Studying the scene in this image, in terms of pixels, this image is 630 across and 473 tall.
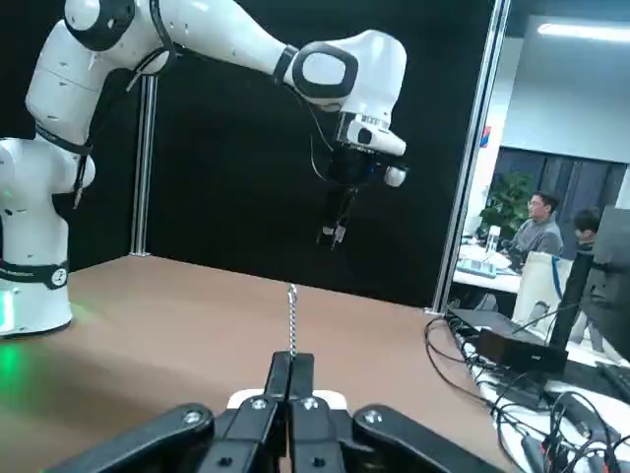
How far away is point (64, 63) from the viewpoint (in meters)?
0.706

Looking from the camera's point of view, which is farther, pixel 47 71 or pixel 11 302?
pixel 11 302

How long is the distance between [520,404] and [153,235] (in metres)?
1.349

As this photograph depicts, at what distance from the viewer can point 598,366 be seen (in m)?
1.097

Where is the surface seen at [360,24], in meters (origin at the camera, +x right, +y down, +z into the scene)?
(0.145, -0.700, 1.239)

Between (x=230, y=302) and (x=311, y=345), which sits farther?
(x=230, y=302)

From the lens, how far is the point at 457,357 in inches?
40.53

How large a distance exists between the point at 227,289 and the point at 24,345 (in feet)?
1.987

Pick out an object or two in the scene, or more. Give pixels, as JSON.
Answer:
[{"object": "test tube brush", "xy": [291, 315]}]

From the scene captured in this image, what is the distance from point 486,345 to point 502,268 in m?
1.751

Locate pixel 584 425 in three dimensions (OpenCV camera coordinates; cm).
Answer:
(54.0, 37.7, 76.3)

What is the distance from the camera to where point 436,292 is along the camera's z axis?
1.358 metres

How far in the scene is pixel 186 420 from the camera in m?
0.100

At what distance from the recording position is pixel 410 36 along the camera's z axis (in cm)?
122.1

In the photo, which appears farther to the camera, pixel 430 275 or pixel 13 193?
pixel 430 275

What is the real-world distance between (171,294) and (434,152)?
3.154 ft

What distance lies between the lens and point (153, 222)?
150.5cm

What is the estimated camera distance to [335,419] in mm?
109
